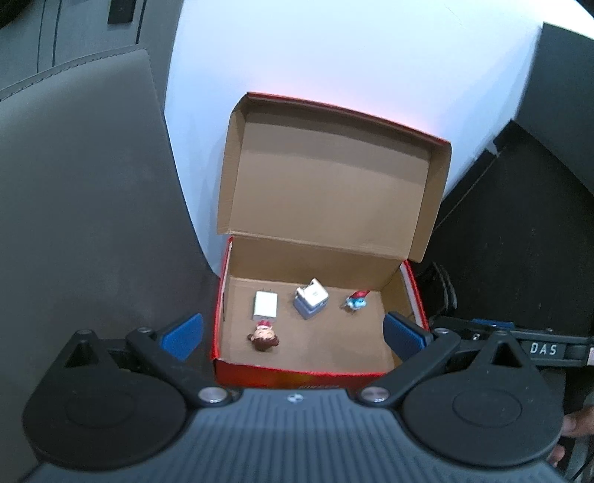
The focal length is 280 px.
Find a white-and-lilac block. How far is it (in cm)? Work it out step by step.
Location: (311, 298)
Opposite edges: (296, 309), (324, 287)
Apparent span = sqrt((324 - 296)^2 + (309 - 287)^2) = 36 px
Physical span ≈ 6.1 cm
Depth = focal length * physical span / apparent span = 280 * 6.1 / 36 = 47.4 cm
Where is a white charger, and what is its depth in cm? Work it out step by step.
Location: (264, 305)
Opposite edges: (254, 305), (277, 306)
Apparent span = sqrt((277 - 254)^2 + (306 - 305)^2) = 23 px
Physical span ≈ 3.9 cm
Depth = focal length * physical span / apparent span = 280 * 3.9 / 23 = 47.5 cm
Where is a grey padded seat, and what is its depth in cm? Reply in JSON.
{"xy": [85, 193], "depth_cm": 15.5}
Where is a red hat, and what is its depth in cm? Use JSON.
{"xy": [360, 294], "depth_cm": 47.2}
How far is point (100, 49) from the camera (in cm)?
27.3
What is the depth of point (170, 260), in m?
0.31
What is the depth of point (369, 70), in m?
0.34
